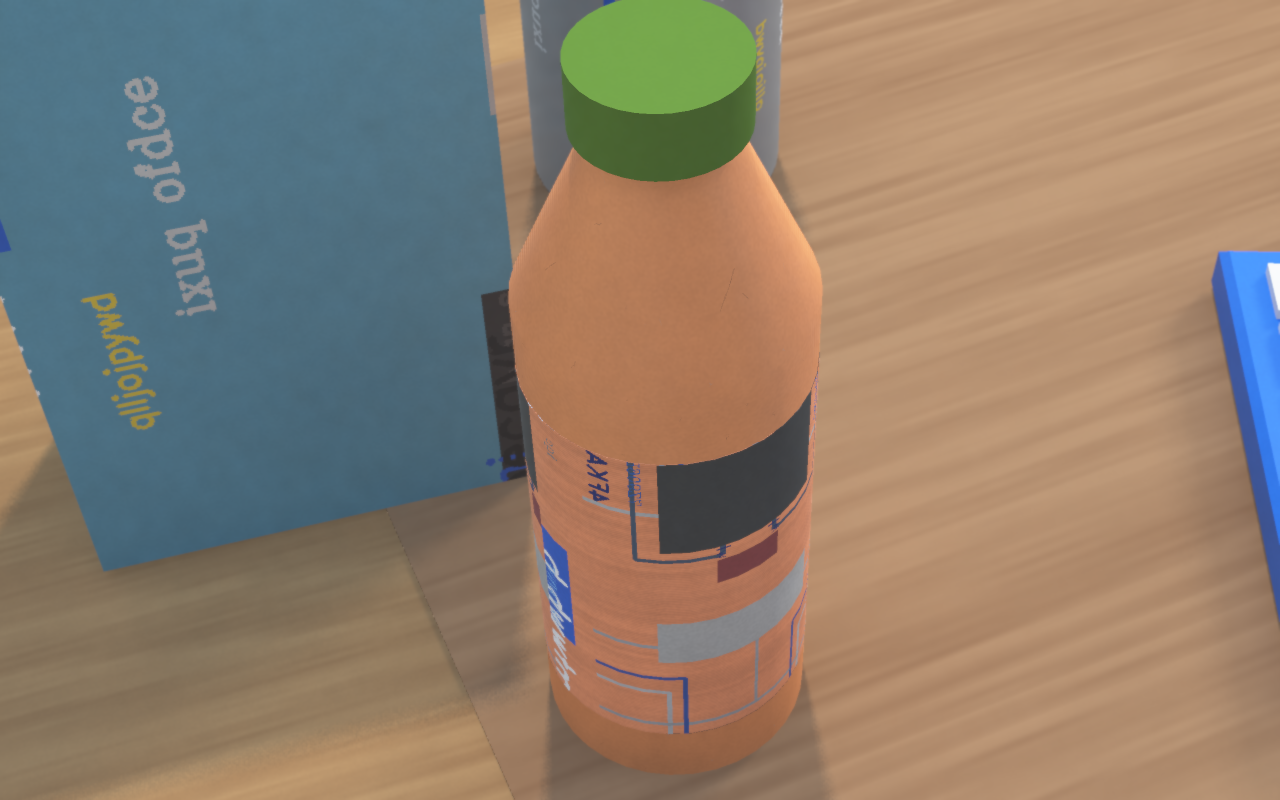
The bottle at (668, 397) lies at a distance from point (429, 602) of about 13 cm.
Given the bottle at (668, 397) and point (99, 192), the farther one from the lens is point (99, 192).
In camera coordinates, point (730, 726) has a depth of 38 cm.
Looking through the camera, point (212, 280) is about 38 cm away.
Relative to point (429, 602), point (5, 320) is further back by 7 cm.
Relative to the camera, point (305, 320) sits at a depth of 40 cm.
